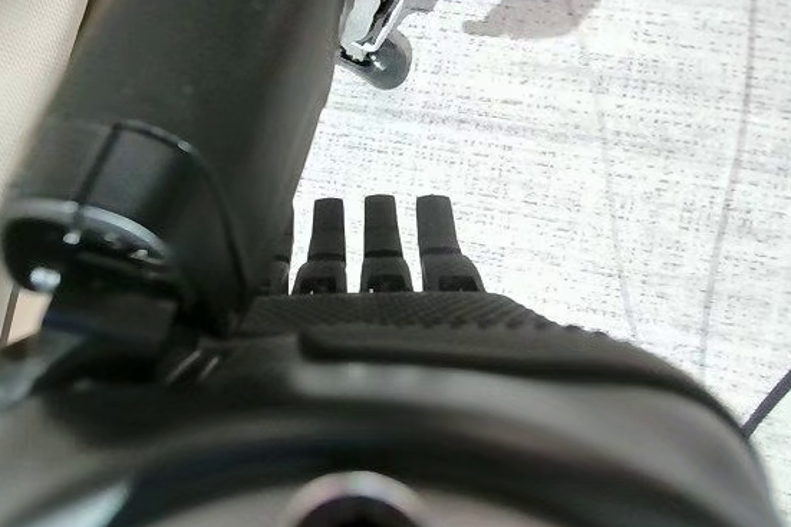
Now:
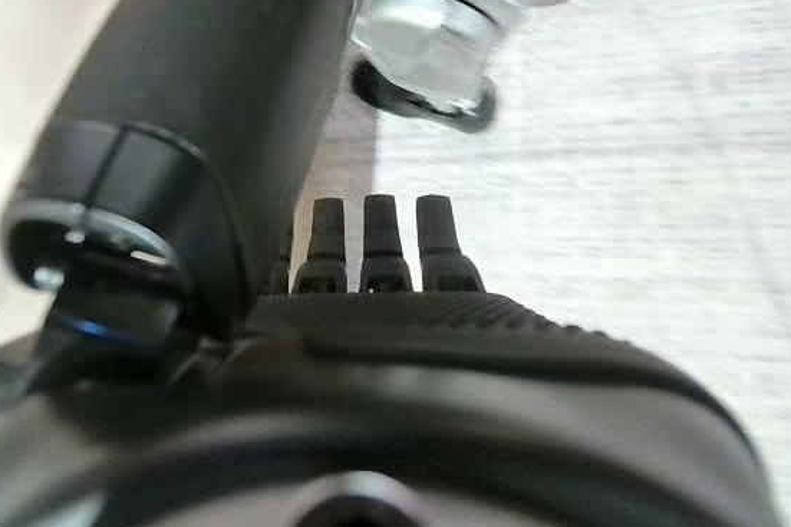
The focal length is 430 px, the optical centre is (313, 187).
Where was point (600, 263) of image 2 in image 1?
[466, 228]
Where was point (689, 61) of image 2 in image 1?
[582, 58]
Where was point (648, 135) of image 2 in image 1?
[531, 119]
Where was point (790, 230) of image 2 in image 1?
[630, 225]
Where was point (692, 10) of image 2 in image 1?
[596, 12]
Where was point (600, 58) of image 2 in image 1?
[508, 39]
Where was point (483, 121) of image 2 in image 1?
[393, 77]
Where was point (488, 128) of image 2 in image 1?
[398, 86]
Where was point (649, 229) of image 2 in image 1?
[514, 204]
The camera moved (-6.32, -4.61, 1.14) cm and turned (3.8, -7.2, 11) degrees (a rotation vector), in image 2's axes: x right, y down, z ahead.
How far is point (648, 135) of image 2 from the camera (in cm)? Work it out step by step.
Same point in image 1: (531, 119)
Lens distortion: small
With the camera's turn undone = (531, 119) rotated by (-3.8, 7.2, -11) degrees = (585, 96)
Parallax in x = 585 - 648 = -63 px
Pixels from centre = 585 - 313 = 272 px
Depth = (focal length * move right - pixels from centre * move ahead) / parallax = (430 * (-6.32) - 272 * 1.14) / (-63) = (-2717.6 - 310.08) / (-63) = -3027.68 / (-63) = 48.1 cm
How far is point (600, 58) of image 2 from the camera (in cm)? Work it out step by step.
Same point in image 1: (508, 39)
Lens distortion: small
With the camera's turn undone = (508, 39) rotated by (-3.8, 7.2, -11) degrees = (540, 21)
Parallax in x = 540 - 600 = -60 px
Pixels from centre = 540 - 313 = 227 px
Depth = (focal length * move right - pixels from centre * move ahead) / parallax = (430 * (-6.32) - 227 * 1.14) / (-60) = (-2717.6 - 258.78) / (-60) = -2976.38 / (-60) = 49.6 cm
